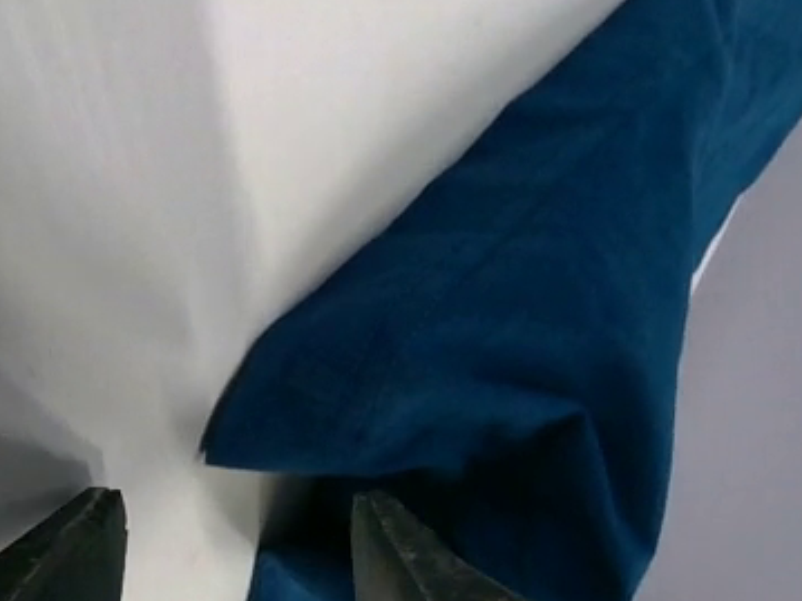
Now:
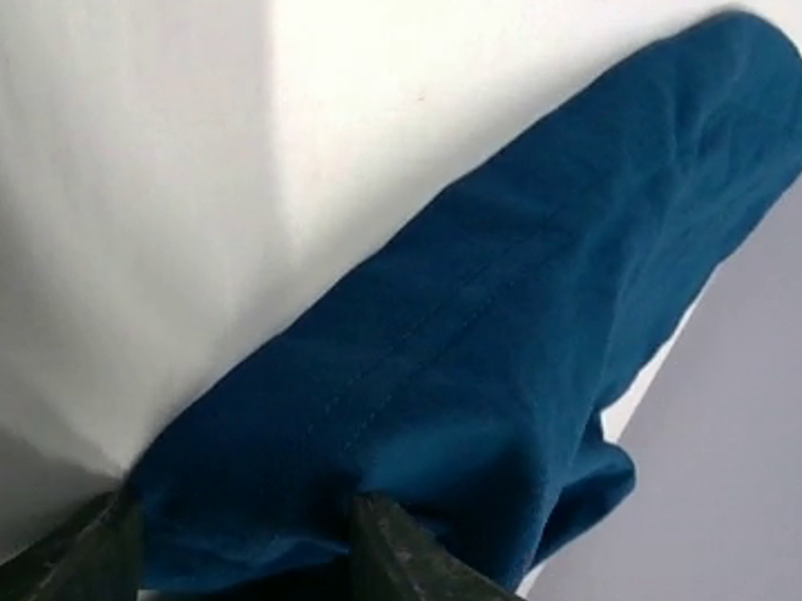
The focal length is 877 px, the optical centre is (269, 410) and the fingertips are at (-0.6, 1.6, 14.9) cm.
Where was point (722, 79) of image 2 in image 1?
out of view
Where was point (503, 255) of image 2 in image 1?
[567, 143]
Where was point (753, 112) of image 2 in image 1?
[771, 32]
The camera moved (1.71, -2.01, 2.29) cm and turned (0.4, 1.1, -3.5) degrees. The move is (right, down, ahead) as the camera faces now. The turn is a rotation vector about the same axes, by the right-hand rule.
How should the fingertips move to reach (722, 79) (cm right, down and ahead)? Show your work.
Same point in image 1: out of view, so can't triangulate
Depth by eye ≈ 22.1 cm
Right of the camera ≈ 11.6 cm
Down from the camera ≈ -8.4 cm
From the fingertips = (right, down, depth) − fingertips = (11.6, -8.4, 22.1) − (-0.6, 1.6, 14.9) = (12.2, -10.0, 7.2) cm
Is that point where the fingertips would close? no
